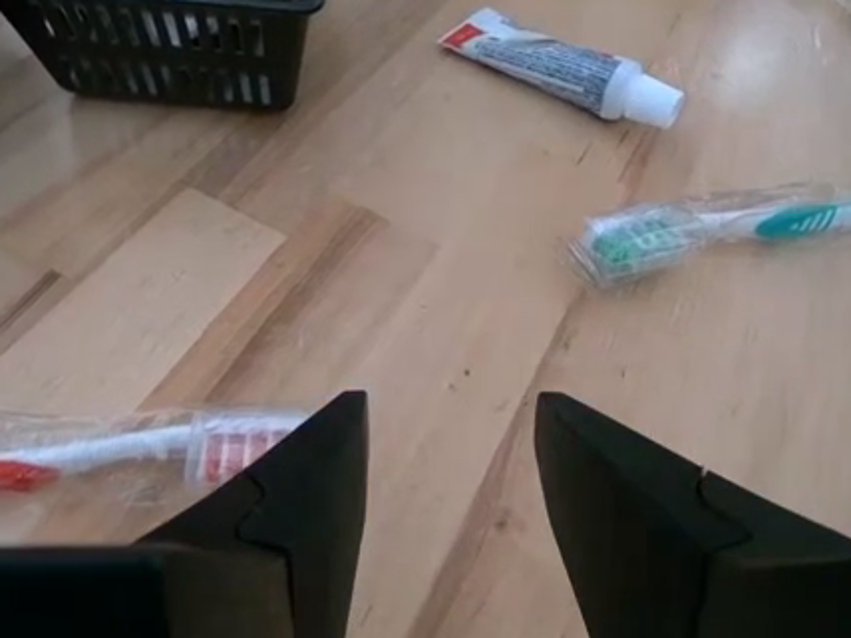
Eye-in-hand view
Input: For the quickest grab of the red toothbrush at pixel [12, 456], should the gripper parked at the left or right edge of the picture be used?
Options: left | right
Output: left
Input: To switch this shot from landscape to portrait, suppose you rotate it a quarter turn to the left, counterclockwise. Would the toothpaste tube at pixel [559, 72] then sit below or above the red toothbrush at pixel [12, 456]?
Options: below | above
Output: above
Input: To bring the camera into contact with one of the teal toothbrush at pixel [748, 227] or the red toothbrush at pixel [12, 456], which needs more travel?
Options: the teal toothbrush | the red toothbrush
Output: the teal toothbrush
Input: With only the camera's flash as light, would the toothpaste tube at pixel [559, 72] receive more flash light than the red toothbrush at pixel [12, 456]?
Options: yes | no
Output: no
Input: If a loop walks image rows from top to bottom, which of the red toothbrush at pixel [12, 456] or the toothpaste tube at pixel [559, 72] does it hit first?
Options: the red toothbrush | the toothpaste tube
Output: the toothpaste tube
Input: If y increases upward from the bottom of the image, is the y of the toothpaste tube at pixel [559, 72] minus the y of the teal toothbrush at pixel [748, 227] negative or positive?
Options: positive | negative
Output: positive
